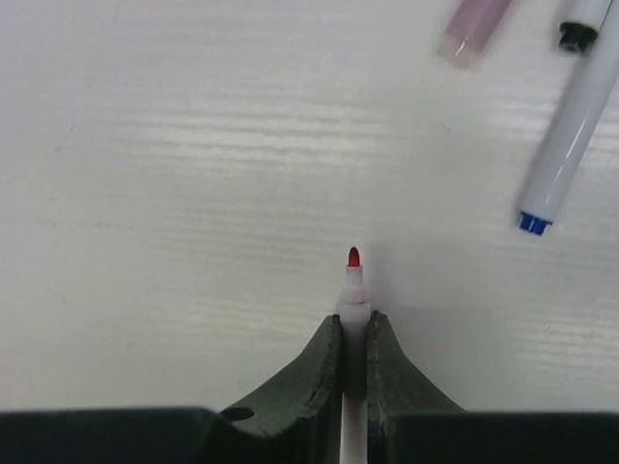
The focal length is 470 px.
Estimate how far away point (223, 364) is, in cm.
16.3
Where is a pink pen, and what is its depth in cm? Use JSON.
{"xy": [478, 17], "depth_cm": 12.4}
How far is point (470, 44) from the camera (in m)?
0.126
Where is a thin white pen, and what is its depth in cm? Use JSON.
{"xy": [352, 369], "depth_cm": 9.7}
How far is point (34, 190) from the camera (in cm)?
15.7
